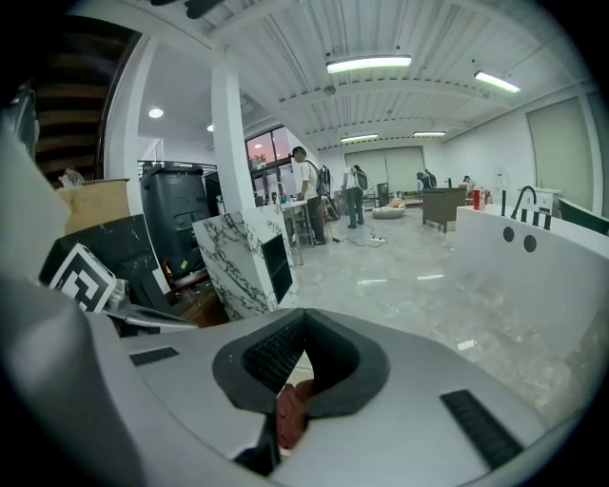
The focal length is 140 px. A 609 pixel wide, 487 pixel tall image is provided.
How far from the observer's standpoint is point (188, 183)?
1.03m

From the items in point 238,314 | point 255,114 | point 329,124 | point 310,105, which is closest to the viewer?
point 238,314

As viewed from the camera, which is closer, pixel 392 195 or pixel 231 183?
pixel 231 183

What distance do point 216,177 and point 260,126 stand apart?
6.29m

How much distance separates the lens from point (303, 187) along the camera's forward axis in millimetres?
2181

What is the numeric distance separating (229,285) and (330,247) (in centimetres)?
171.2

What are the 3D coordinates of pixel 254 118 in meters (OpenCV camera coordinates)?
(-2.185, -5.030, 4.881)

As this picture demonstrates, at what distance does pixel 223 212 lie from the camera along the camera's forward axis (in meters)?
0.97

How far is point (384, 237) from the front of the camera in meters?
2.32

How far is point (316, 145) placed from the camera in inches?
195.15

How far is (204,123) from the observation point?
3.98 metres

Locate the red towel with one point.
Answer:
(288, 415)

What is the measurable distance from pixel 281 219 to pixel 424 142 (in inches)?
266.55

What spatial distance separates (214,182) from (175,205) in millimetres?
632

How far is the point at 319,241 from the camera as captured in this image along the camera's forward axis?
2.53 meters

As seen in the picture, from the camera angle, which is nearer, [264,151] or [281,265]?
[281,265]

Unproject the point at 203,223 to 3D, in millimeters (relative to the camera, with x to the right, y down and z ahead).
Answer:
(-623, -86, 762)

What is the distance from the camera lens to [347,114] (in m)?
3.13
